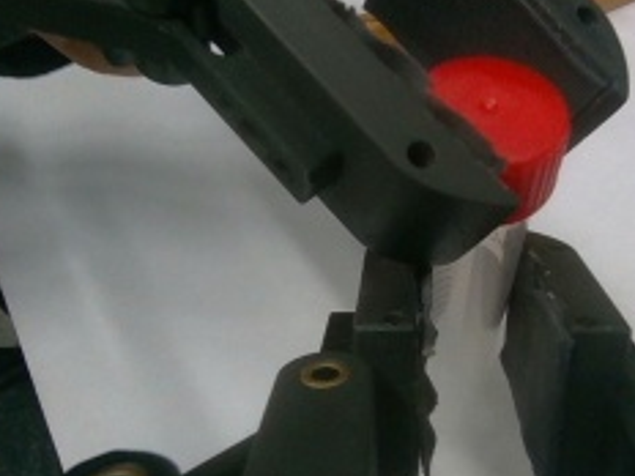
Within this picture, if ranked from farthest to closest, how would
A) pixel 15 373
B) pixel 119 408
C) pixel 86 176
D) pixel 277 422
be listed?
pixel 15 373 → pixel 86 176 → pixel 119 408 → pixel 277 422

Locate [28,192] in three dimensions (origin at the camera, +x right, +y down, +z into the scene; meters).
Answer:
(-0.147, -0.023, 0.333)

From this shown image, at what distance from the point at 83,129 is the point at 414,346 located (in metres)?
0.329

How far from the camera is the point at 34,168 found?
1.128 ft

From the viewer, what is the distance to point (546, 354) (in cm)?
7.6

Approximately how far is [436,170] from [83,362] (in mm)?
231

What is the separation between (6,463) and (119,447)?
0.127 m

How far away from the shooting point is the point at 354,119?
65mm

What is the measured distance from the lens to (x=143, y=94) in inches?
14.81

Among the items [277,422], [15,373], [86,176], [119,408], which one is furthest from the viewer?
[15,373]

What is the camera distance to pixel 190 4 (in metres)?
0.075

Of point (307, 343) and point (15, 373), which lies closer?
point (307, 343)

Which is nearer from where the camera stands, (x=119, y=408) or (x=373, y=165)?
(x=373, y=165)

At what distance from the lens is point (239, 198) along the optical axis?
30.9cm

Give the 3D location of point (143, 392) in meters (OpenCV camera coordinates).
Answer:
(-0.067, 0.061, 0.246)

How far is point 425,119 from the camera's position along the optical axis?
0.217 feet

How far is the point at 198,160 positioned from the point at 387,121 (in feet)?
0.906

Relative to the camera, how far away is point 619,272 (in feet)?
0.804

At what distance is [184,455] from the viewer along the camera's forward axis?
0.226 meters

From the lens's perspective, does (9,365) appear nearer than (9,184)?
No

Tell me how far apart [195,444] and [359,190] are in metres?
0.184

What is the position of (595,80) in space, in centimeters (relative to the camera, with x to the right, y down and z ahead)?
(3.5, -2.0, 7.1)

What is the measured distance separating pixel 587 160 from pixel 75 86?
0.305 meters
